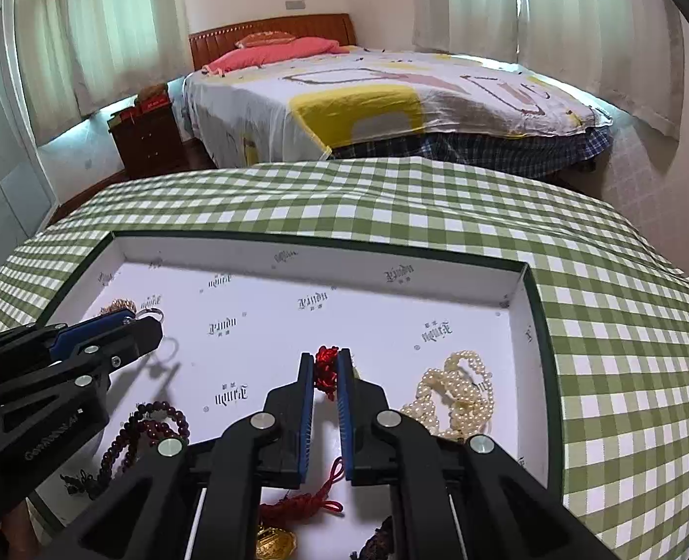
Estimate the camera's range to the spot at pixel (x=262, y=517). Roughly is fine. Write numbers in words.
Nine centimetres.

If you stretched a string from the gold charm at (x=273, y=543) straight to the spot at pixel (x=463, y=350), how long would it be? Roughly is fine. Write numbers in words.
Thirteen centimetres.

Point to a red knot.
(x=326, y=368)

